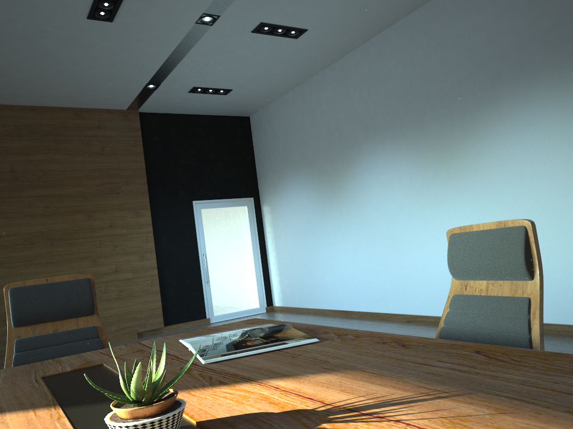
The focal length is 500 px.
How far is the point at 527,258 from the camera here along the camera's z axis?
1.63 m

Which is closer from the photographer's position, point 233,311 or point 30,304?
point 30,304

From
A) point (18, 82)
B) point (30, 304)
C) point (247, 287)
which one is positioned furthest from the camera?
point (247, 287)

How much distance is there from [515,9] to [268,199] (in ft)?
17.2

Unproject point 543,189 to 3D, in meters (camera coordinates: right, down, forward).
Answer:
(2.43, -0.46, 4.70)

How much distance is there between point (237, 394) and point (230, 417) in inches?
6.1

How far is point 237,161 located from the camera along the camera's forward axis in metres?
9.19

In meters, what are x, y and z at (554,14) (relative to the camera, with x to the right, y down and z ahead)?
(2.41, -2.01, 4.46)

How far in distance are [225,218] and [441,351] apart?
7855 mm

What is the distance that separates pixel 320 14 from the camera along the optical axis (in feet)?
18.4

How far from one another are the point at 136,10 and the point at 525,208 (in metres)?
4.36

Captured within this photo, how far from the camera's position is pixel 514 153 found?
491 cm

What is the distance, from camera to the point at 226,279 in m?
8.90

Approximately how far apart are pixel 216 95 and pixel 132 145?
5.24 ft

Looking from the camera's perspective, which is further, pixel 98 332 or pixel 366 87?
pixel 366 87

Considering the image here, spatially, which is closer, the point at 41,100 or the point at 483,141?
the point at 483,141

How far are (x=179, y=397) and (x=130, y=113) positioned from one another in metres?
7.71

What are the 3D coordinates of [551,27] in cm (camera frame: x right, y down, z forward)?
(240, -190, 449)

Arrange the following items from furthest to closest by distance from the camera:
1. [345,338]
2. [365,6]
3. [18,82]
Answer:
[18,82] → [365,6] → [345,338]

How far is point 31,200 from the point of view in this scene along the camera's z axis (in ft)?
23.8

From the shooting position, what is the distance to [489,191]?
5190 mm

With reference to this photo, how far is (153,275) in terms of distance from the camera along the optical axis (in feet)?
26.6

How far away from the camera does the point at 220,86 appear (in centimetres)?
755
